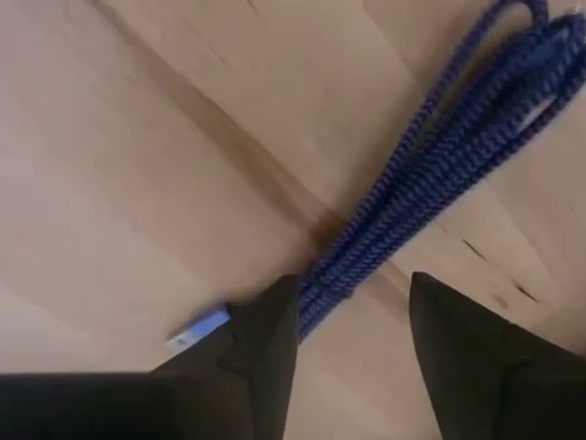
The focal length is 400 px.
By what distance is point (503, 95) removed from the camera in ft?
0.318

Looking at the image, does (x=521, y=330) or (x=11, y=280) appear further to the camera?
(x=11, y=280)

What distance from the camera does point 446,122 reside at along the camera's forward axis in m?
0.103

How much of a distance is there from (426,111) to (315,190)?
0.125ft

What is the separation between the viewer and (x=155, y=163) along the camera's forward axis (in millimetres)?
113

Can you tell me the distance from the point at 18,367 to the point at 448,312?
0.154 m

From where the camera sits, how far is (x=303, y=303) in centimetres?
12.9

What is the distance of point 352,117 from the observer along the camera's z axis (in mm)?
108

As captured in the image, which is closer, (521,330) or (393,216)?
(521,330)

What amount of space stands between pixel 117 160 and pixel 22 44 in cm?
3.3

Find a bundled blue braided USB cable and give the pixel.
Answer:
(458,146)

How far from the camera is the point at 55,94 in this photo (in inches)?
4.12

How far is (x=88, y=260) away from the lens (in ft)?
0.423

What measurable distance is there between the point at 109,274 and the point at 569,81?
5.66 inches

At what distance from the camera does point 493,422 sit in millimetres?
64

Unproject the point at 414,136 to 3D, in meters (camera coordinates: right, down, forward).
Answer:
(0.034, -0.023, 0.106)

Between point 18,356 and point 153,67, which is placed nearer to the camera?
point 153,67

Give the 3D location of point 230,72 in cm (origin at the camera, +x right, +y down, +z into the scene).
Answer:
(-1.6, -3.8, 10.2)
